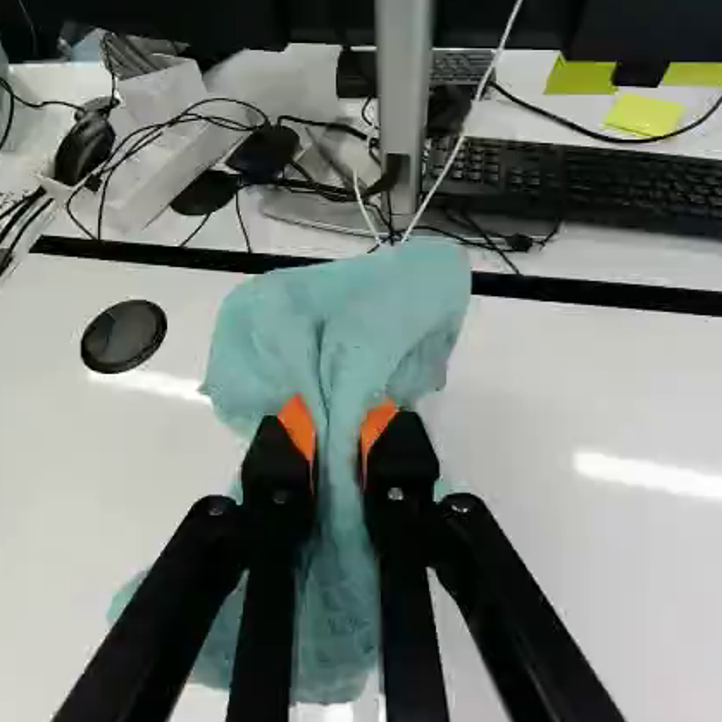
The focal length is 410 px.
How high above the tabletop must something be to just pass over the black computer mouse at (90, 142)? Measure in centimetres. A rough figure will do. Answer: 7 centimetres.
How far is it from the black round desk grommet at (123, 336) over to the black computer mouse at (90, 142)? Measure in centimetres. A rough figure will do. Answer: 27 centimetres.
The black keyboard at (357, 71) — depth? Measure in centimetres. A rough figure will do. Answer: 59 centimetres.
